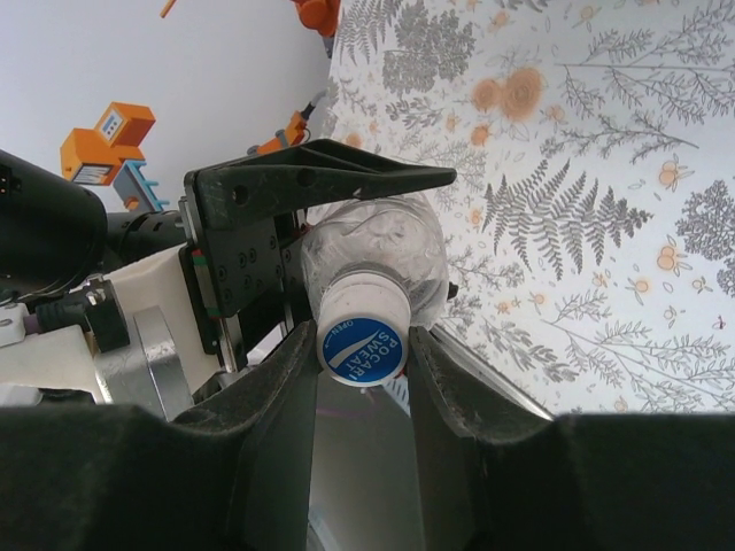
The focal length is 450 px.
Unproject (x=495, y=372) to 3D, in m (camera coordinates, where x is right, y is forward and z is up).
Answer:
(0.127, 0.454, -0.099)

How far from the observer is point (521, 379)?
1.403ft

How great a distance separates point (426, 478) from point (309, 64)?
744mm

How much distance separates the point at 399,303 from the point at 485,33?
1.306 feet

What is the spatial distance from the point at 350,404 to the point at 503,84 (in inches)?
19.15

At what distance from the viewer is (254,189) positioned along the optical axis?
0.176m

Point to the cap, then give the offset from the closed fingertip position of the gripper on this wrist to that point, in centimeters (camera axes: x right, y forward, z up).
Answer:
(362, 342), offset (0.0, -1.4, -0.1)

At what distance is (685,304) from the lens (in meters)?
0.312

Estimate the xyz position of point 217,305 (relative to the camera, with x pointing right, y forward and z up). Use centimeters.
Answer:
(-6.3, 18.6, -1.3)

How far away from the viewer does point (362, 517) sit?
2.225 ft

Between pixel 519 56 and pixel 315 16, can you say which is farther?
pixel 315 16

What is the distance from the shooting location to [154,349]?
0.137 meters

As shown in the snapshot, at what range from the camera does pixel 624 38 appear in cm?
33.5

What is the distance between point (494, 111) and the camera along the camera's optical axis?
0.437 meters

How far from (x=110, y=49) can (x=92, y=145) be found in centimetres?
12.7

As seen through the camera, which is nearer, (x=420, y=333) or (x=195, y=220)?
(x=420, y=333)

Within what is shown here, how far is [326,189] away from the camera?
0.197 metres

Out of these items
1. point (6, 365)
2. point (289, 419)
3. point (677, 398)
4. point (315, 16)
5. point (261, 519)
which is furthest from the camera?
point (315, 16)
